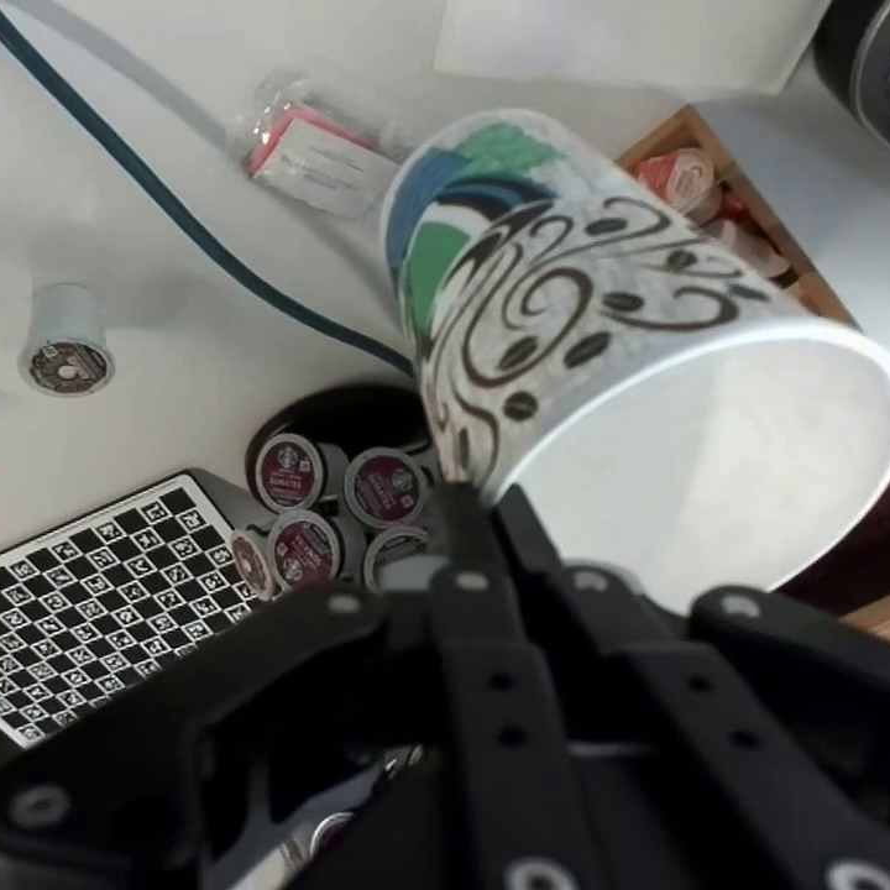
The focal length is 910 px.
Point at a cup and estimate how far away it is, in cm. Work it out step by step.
Pixel: (691, 415)
Opposite edges: (382, 217), (841, 537)
Span in pixels = √((841 − 382)² + (537 − 217)²) = 560 px
Actual span ≈ 12.6 cm
Distance from the camera = focal length × actual span / span in pixels = 910 × 12.6 / 560 = 20.5 cm
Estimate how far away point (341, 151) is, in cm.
45.0
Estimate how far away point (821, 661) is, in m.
0.11
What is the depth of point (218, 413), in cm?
60.6
